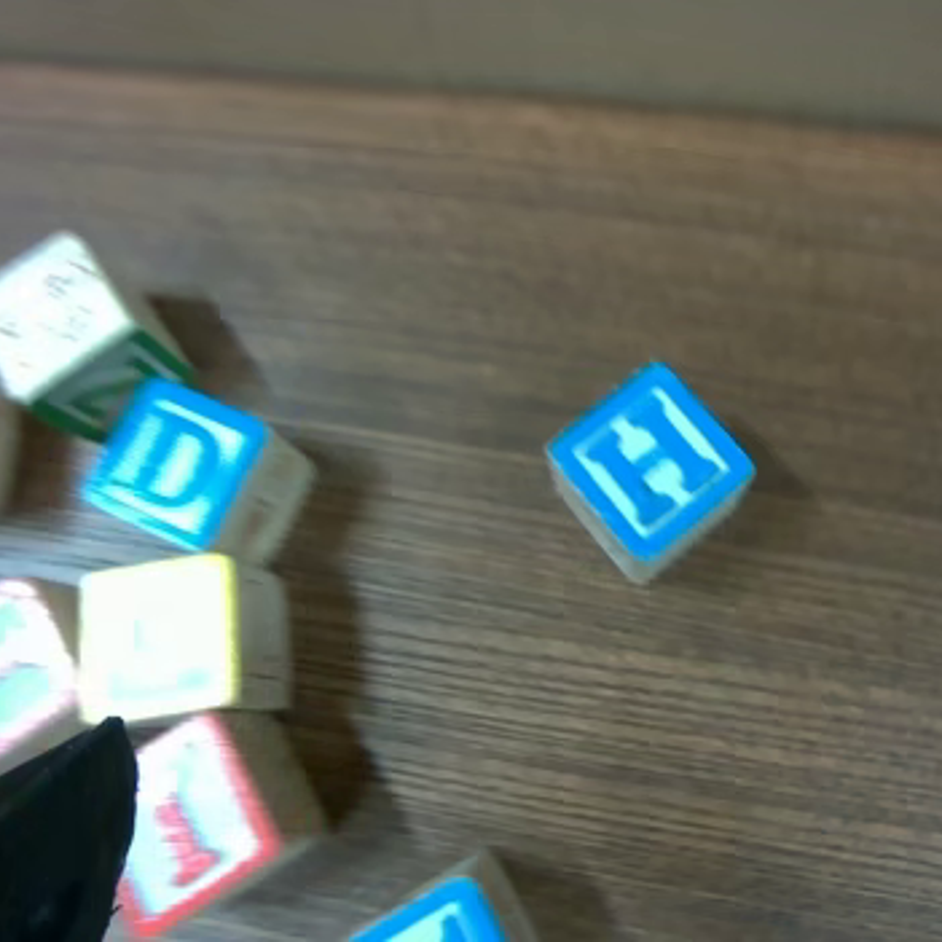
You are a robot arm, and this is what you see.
To get to the blue-faced cube near 650,462, must the cream picture cube near 183,618 move right or left in the picture?
right
To reach the airplane cube near 76,342, which way would the blue-faced cube near 650,462 need to slide across the image, right or left?
left
if the fingers only open to 8 cm, is the cream picture cube near 183,618 too wide for them?
no
which way does the cream picture cube near 183,618 move in the image to get to the blue-faced cube near 650,462, up or down?
up
Image-space vertical direction needed to move the airplane cube near 76,342 onto the cream picture cube near 183,618: up or down?
down
